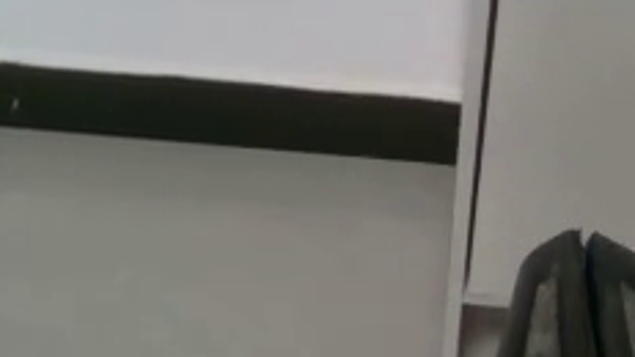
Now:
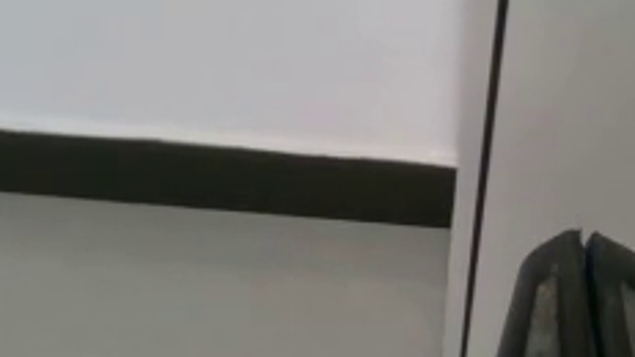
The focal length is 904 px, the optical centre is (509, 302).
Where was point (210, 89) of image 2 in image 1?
[233, 27]
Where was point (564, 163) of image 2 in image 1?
[561, 38]
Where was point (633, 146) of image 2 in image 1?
[620, 22]
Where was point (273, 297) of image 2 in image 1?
[291, 224]
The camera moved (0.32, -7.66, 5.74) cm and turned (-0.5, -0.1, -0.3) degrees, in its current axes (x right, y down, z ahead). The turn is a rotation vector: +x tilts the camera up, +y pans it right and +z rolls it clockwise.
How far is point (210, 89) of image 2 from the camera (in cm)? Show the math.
Same point in image 1: (233, 27)
Lens distortion: small
Corrected for the turn = (233, 27) rotated by (0.5, 0.1, 0.3) degrees = (235, 17)
Shift in y = 17 - 89 = -72 px
Pixels from centre = 17 - 302 = -285 px
Depth = (focal length × move down - pixels from centre × move ahead) / shift = (904 × (-7.66) - (-285) × 5.74) / (-72) = (-6924.64 - (-1635.9)) / (-72) = -5288.74 / (-72) = 73.5 cm
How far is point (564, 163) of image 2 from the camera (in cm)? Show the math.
Same point in image 1: (561, 38)
Lens distortion: small
Corrected for the turn = (561, 38) rotated by (0.5, 0.1, 0.3) degrees = (564, 30)
Shift in y = 30 - 163 = -133 px
Pixels from centre = 30 - 302 = -272 px
Depth = (focal length × move down - pixels from centre × move ahead) / shift = (904 × (-7.66) - (-272) × 5.74) / (-133) = (-6924.64 - (-1561.28)) / (-133) = -5363.36 / (-133) = 40.3 cm
